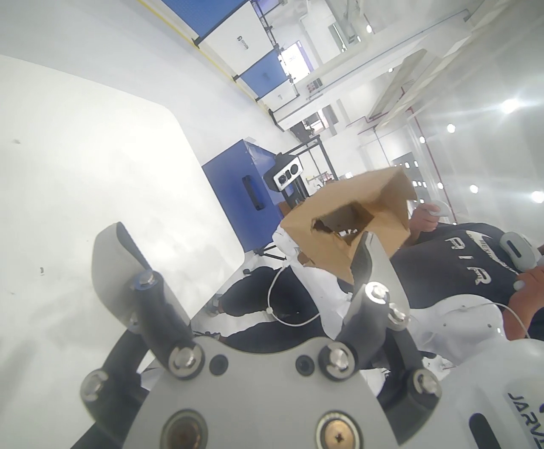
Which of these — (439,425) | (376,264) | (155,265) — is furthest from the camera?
(155,265)

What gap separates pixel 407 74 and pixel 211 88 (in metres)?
5.937

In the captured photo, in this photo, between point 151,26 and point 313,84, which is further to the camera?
point 313,84

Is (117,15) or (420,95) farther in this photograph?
(420,95)

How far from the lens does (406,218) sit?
0.179 metres

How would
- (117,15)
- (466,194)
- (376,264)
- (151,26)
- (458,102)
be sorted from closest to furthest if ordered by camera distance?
(376,264)
(117,15)
(151,26)
(458,102)
(466,194)

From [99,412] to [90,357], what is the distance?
312 mm

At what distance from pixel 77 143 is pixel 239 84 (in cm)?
500.1

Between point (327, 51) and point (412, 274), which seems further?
point (327, 51)

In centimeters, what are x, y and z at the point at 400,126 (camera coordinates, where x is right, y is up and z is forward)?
(451.8, 323.7, 652.6)

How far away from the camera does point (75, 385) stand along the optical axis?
237 mm

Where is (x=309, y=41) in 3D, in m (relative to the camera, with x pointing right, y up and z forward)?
(1.191, 4.861, 5.166)

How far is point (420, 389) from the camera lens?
61 mm

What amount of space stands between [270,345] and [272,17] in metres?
6.985

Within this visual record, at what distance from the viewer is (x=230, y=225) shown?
73.9cm

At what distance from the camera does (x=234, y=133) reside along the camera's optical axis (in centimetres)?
321.6

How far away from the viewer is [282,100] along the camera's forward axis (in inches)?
223.39

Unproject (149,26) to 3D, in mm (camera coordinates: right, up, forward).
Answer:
(-1344, 2307, 2189)

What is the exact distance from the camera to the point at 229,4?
2763mm

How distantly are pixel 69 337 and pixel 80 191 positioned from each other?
0.236m

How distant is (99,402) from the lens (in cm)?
5.8

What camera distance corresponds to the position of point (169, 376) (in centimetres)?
5.4

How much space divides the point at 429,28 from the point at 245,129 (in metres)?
4.717
